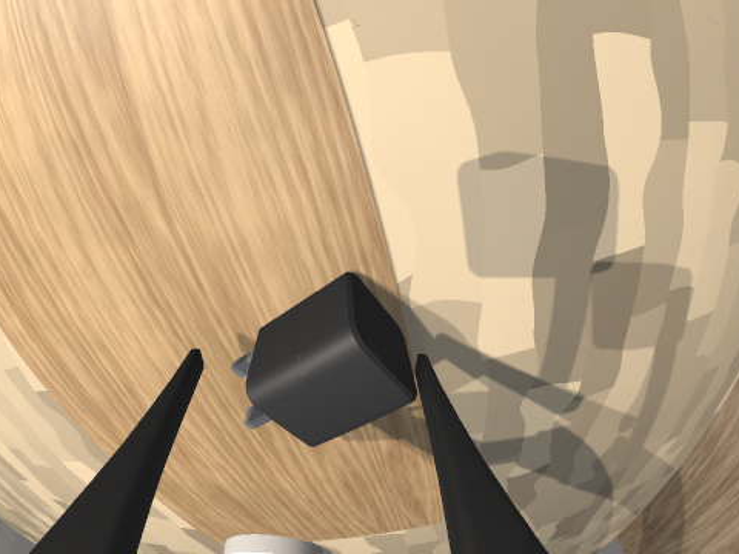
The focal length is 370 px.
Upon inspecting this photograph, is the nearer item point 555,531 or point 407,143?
point 407,143

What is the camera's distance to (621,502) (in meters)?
0.31

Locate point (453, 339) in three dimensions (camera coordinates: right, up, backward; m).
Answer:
(0.035, -0.026, -0.152)

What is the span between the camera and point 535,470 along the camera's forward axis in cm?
22.3

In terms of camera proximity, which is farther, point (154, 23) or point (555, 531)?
point (555, 531)

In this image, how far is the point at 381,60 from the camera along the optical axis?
97 millimetres

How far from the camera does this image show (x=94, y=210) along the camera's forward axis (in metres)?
0.11

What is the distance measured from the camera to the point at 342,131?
10.6 cm

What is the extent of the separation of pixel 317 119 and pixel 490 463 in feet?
0.71

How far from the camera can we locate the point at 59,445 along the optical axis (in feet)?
0.60

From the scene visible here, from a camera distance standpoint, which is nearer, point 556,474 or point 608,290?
point 608,290

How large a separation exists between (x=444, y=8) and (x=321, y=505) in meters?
0.27

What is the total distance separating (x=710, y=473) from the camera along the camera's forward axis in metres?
0.36

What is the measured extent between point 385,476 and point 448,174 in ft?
0.57

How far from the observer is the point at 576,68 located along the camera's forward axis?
0.10m

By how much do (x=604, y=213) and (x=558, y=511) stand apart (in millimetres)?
308

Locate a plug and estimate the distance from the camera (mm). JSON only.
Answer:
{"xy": [328, 365], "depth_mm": 99}

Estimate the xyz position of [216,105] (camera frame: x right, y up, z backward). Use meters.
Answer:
(-0.045, 0.052, -0.098)
